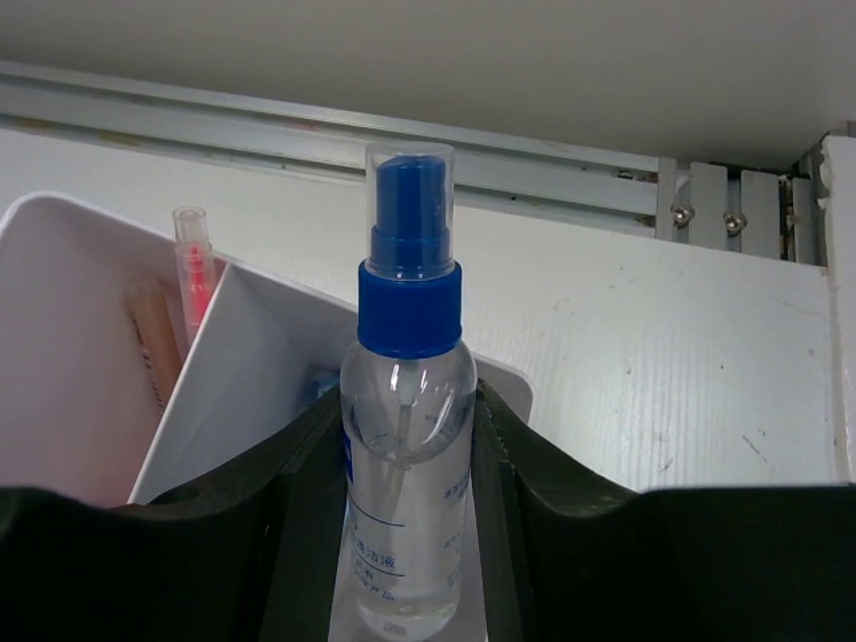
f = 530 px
**What is the remaining forward travel for the fingers to reach the red pen in metres?**
0.022 meters.

**Could you tell me how far to the left or right the red pen is from the fingers in metres?**
0.059 meters left.

**How far away along the pointing direction is the white bins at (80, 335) from the gripper fingertips in metres?**
0.018 meters.

**Relative to where the hand is now, is the white bins left or right?**
Left.

**How far are the pincers' tips from the blue-capped bottle in metres?**
0.047 meters.

